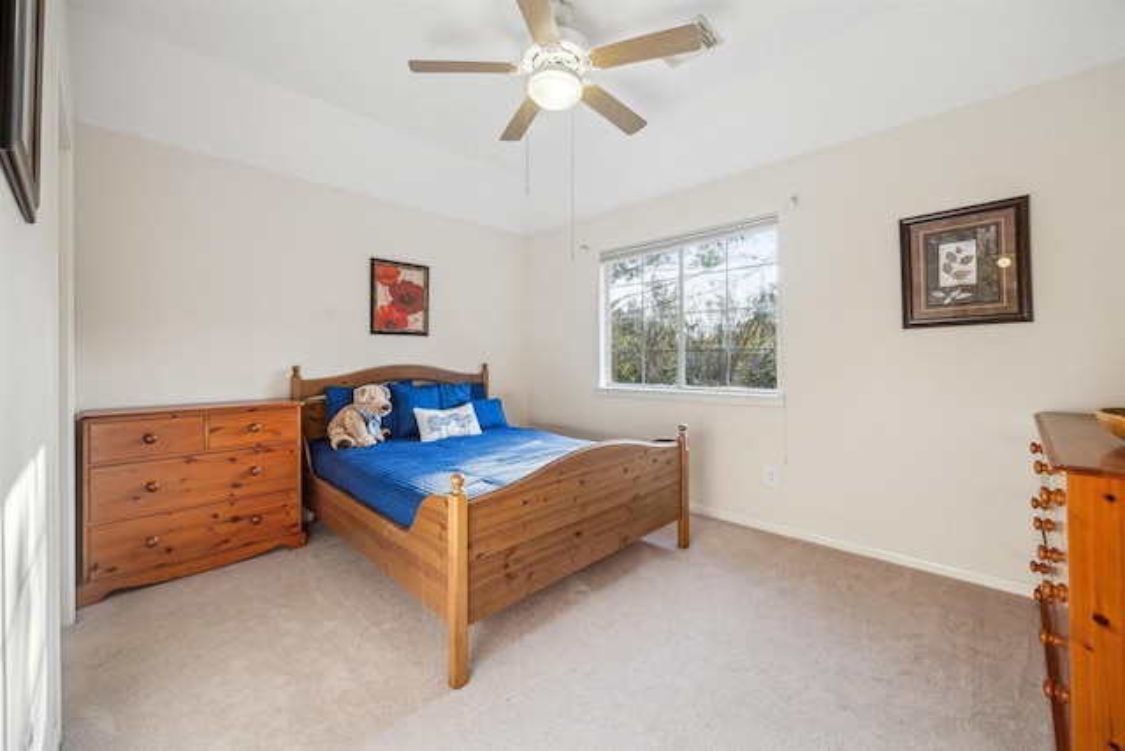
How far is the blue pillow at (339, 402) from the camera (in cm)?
321.1
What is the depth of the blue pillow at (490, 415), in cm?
374.4
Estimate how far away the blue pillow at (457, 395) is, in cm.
369.6
